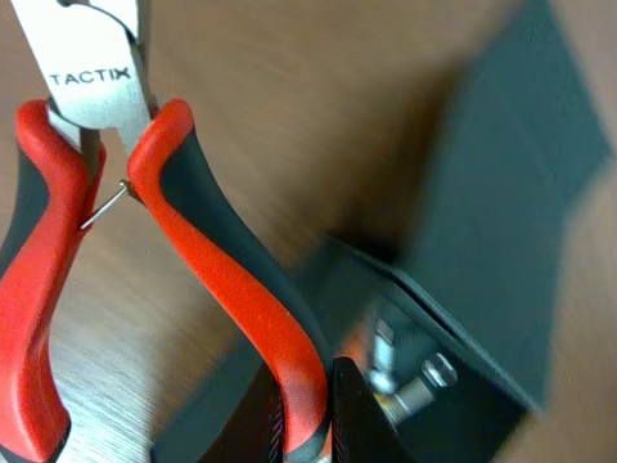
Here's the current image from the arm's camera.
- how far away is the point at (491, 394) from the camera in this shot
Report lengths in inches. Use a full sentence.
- The distance from the camera to the point at (491, 394) comes out to 12.9 in.
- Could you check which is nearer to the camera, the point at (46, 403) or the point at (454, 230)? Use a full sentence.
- Comparing the point at (46, 403) with the point at (454, 230), the nearer to the camera is the point at (46, 403).
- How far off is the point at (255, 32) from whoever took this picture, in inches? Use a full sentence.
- Along the camera's viewing axis, the point at (255, 32) is 9.2 in out.
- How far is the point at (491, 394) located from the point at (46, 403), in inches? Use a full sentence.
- The point at (491, 394) and the point at (46, 403) are 13.1 in apart.
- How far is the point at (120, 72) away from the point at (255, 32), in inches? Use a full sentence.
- In the real scene, the point at (120, 72) and the point at (255, 32) are separated by 7.5 in, point to point.
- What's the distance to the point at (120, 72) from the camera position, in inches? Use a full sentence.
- In this image, the depth of the point at (120, 72) is roughly 2.5 in.
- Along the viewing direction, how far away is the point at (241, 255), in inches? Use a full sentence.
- The point at (241, 255) has a depth from the camera of 2.9 in.
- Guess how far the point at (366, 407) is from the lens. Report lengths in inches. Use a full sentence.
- Along the camera's viewing axis, the point at (366, 407) is 2.7 in out.
